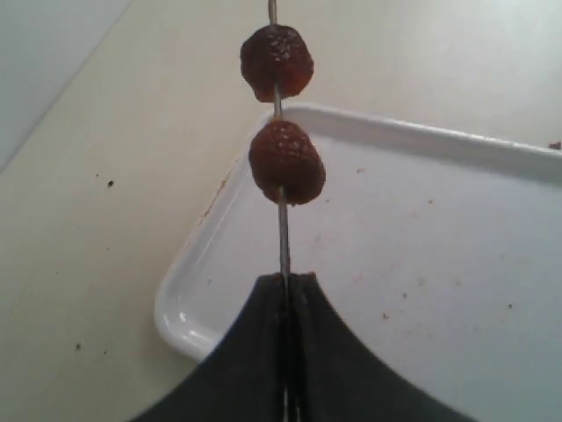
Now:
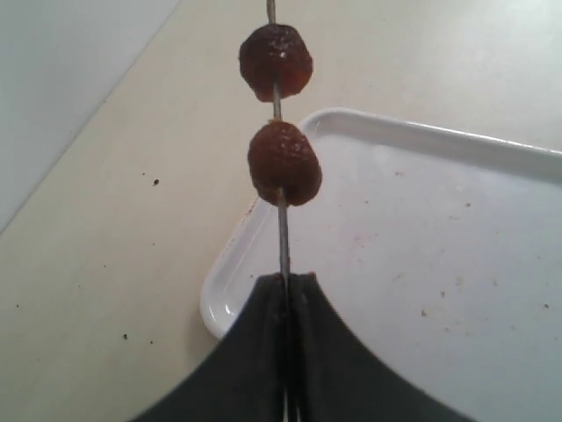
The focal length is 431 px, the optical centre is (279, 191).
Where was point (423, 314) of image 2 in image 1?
[384, 317]
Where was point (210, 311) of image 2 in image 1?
[164, 319]
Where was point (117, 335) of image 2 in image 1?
[70, 345]
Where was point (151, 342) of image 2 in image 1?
[102, 354]
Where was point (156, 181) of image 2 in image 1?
[111, 182]
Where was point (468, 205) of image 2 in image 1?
[431, 202]
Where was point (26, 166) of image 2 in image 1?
out of view
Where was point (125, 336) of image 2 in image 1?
[78, 346]
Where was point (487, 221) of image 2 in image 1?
[450, 218]
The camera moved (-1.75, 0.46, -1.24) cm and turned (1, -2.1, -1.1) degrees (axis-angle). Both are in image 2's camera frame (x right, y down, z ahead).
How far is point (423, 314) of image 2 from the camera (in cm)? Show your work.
In image 1: (384, 317)
Lens distortion: small
Without the rotation = (384, 317) rotated by (-1, 2.1, 1.1) degrees = (399, 329)
Parallax in x = 399 - 423 = -24 px
Pixels from centre = 399 - 279 = 120 px
Depth = (focal length * move right - pixels from centre * move ahead) / parallax = (431 * (-1.75) - 120 * (-1.24)) / (-24) = (-754.25 - (-148.8)) / (-24) = -605.45 / (-24) = 25.2 cm
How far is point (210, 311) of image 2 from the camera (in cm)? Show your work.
In image 1: (164, 319)
Lens distortion: small
Without the rotation = (164, 319) rotated by (-1, 2.1, 1.1) degrees = (178, 324)
Parallax in x = 178 - 210 = -32 px
Pixels from centre = 178 - 279 = -101 px
Depth = (focal length * move right - pixels from centre * move ahead) / parallax = (431 * (-1.75) - (-101) * (-1.24)) / (-32) = (-754.25 - 125.24) / (-32) = -879.49 / (-32) = 27.5 cm
